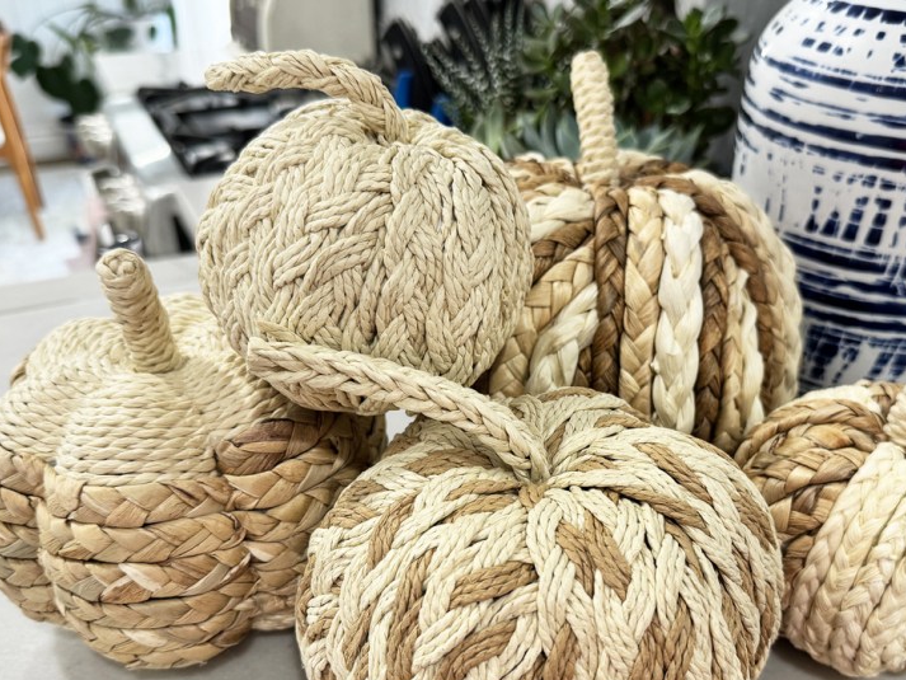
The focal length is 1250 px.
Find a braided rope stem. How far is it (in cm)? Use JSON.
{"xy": [398, 392], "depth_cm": 45.2}
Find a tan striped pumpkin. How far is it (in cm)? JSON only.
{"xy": [649, 285], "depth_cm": 53.3}
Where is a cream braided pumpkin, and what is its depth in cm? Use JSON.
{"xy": [534, 604], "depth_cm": 41.9}
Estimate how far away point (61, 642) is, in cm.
56.4
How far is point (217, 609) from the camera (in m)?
0.508
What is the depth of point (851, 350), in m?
0.647
